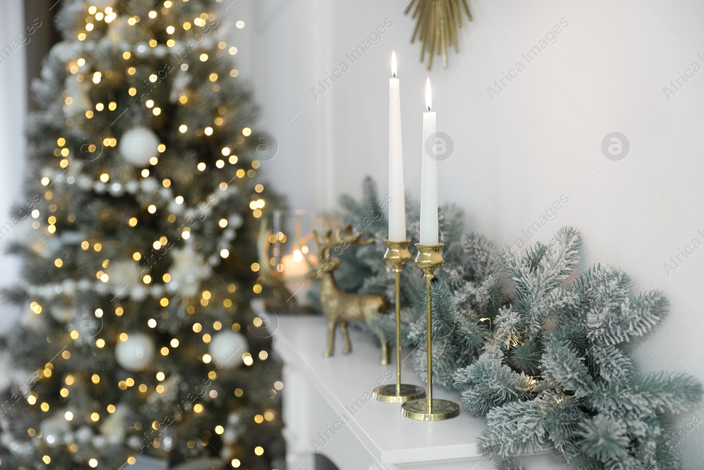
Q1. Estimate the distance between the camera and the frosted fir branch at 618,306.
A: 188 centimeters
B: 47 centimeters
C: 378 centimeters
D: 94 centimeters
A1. D

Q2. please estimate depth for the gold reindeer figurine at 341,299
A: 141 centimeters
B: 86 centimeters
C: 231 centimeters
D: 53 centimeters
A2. A

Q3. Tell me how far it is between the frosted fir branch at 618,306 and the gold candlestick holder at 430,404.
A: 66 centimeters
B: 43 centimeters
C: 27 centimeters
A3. C

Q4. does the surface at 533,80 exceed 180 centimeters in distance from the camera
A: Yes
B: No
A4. B

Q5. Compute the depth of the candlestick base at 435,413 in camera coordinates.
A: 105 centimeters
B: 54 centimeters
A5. A

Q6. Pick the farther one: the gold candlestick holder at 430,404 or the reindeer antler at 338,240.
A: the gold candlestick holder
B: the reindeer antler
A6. B

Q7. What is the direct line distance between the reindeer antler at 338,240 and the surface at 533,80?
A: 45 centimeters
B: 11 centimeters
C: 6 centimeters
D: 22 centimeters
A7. A

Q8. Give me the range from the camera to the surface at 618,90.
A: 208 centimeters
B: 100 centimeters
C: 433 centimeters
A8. B

